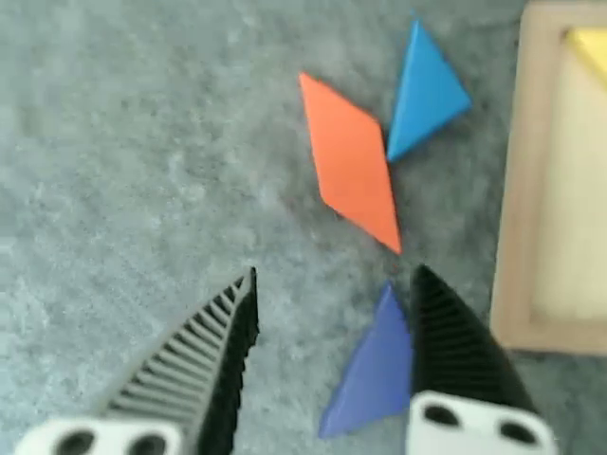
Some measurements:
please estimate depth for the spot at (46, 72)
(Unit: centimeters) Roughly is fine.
~17 centimeters.
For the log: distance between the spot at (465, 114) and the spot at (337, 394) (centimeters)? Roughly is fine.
~12 centimeters.
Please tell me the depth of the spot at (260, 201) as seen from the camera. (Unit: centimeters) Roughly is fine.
~17 centimeters.
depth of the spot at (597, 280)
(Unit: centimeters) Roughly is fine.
~16 centimeters.
